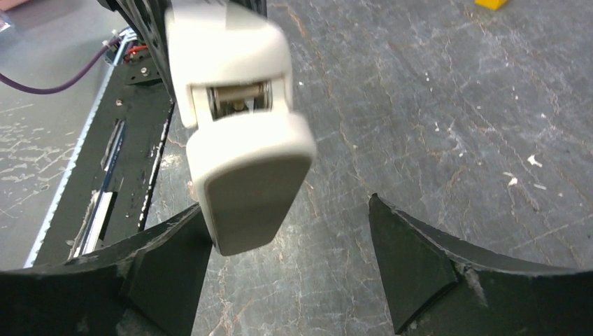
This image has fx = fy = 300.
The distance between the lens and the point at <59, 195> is 34 cm.
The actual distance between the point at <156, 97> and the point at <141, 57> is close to 9 cm.
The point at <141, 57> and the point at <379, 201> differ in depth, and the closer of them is the point at <379, 201>.
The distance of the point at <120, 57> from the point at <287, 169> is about 49 cm.
